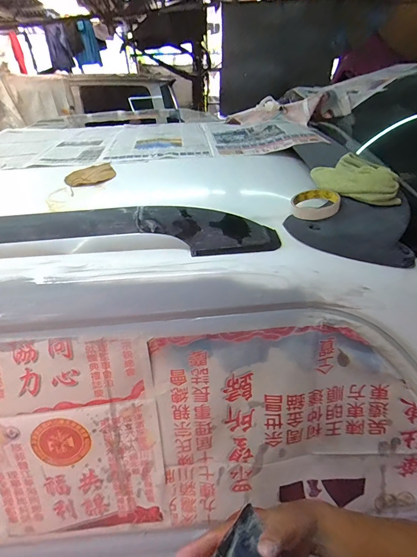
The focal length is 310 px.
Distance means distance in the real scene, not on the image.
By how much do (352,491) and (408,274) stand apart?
1.384 ft

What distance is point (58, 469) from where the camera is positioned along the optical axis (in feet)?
1.815

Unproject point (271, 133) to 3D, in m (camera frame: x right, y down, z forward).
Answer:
(0.192, -0.441, 0.960)

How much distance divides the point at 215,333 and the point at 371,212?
33.6cm

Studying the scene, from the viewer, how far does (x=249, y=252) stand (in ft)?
1.691

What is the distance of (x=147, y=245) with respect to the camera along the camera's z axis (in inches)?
20.50

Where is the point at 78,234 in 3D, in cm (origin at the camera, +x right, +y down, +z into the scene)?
(-21.2, -7.1, 51.1)

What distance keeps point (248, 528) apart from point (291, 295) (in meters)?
0.303

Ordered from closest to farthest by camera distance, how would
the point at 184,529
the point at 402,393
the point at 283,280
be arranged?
the point at 283,280
the point at 402,393
the point at 184,529

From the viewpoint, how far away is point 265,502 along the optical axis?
59.3cm

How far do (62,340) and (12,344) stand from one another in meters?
0.077

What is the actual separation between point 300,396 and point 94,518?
17.76 inches

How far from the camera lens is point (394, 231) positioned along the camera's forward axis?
1.718ft

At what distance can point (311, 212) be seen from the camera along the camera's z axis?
53.7cm

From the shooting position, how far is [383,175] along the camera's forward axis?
53.9cm

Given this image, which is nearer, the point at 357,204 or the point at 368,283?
the point at 368,283

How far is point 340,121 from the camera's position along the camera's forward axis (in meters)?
1.147

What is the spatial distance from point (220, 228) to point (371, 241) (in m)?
0.243

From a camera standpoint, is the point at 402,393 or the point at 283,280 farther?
the point at 402,393

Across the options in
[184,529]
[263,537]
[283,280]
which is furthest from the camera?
[184,529]

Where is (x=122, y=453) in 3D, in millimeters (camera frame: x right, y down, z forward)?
(-153, 311, 559)

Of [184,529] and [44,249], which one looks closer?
[44,249]

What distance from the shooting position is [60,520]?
23.14 inches
